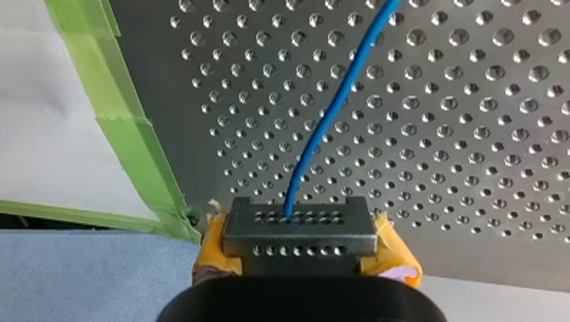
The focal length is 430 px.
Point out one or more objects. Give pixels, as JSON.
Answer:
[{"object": "blue cable", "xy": [348, 79]}]

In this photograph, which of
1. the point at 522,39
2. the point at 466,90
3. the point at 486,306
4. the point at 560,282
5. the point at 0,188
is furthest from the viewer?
the point at 0,188

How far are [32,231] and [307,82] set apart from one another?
14.53 inches

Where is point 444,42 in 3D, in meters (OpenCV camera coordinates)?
(0.080, -0.059, 0.216)

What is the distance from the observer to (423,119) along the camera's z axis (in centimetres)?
25.2

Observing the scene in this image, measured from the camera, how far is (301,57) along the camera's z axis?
0.242 meters

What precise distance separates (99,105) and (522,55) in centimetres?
26.7

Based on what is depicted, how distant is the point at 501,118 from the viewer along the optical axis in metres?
0.242

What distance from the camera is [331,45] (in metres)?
0.232

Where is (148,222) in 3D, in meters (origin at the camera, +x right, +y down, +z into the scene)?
(-0.133, 0.060, 0.420)

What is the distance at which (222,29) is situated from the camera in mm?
242

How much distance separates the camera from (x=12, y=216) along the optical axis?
47.6 centimetres

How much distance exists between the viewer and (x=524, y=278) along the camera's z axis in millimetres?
332

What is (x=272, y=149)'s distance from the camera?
0.299 m

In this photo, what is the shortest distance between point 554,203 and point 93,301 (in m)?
0.477

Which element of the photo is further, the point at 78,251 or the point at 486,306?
the point at 78,251

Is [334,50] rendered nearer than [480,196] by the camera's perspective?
Yes

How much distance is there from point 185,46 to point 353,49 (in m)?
0.098
